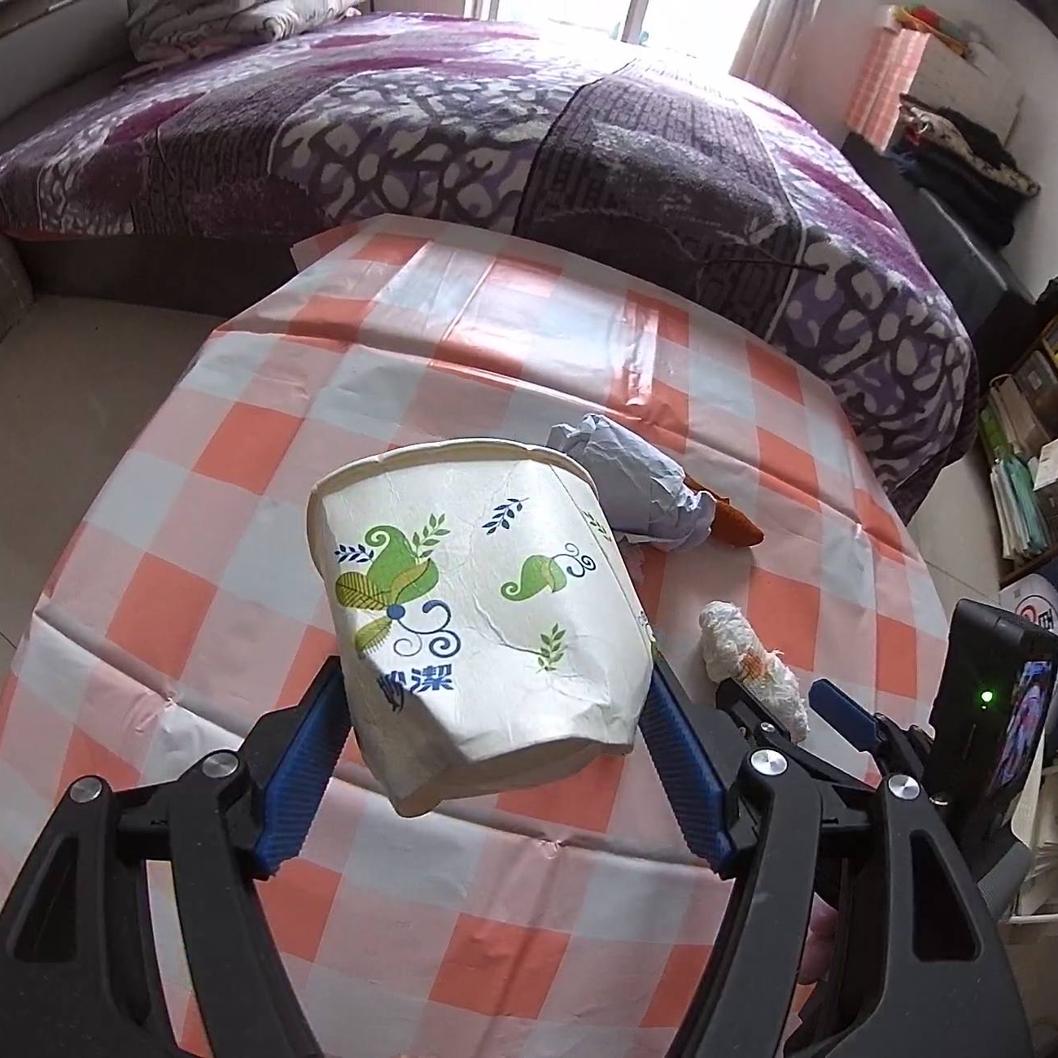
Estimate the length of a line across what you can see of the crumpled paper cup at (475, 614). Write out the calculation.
Physical span ~ 6.7 cm
Endpoints: (338, 649), (627, 576)
Span in the image = sqrt((627 - 338)**2 + (649 - 576)**2) = 298 px
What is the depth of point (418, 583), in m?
0.103
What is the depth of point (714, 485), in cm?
29.1
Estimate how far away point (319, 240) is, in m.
0.450
